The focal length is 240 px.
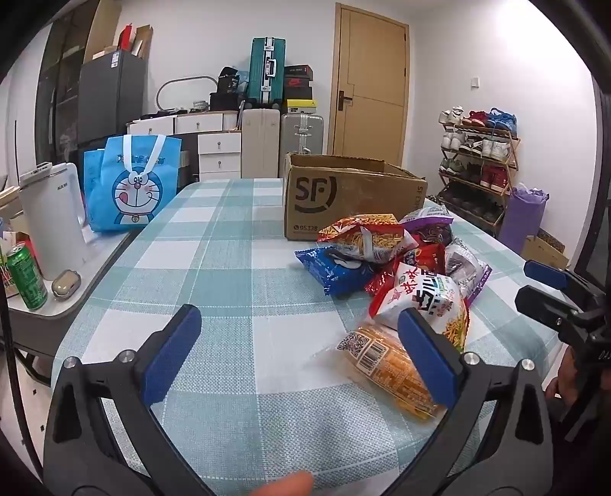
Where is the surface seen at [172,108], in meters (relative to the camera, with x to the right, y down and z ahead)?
(-1.531, -1.573, 2.225)

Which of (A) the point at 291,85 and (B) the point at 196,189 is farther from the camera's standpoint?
(A) the point at 291,85

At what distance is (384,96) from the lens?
2603 mm

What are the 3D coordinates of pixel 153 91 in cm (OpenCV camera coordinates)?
(-181.2, -184.0, 208.9)

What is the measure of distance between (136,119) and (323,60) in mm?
2305

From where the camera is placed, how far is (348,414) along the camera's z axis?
0.146m

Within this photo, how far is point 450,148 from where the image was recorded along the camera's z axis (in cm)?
186.5

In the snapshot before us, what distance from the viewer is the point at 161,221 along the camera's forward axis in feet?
1.541

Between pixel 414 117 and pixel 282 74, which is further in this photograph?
pixel 414 117

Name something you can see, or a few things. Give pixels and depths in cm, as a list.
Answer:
- orange packet (386, 366): 15.5 cm
- blue bag (332, 270): 28.5 cm

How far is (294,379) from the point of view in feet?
0.587

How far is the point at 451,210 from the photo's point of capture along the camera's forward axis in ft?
6.598

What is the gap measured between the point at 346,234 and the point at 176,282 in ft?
0.761

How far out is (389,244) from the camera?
248 millimetres

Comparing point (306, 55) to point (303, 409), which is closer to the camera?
point (303, 409)

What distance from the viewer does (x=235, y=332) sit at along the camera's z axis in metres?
0.223

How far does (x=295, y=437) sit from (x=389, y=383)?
0.272 ft

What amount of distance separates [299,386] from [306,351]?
0.134 ft
